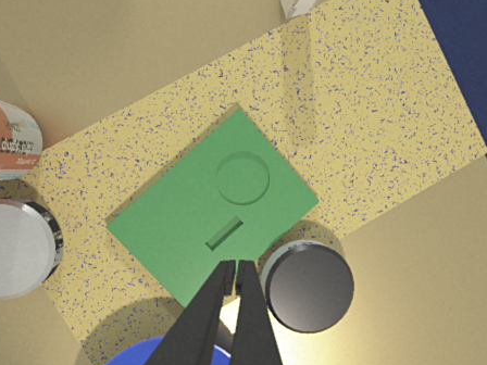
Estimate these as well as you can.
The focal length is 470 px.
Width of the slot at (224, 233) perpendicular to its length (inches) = 0.4 inches
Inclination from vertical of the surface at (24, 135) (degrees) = 0°
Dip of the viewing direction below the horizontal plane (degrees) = 83°
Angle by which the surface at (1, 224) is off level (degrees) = 0°
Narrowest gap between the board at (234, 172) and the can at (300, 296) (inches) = 0.3 inches
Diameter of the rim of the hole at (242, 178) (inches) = 2.0 inches
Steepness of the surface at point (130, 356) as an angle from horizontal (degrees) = 50°
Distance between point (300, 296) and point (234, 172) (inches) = 5.1 inches
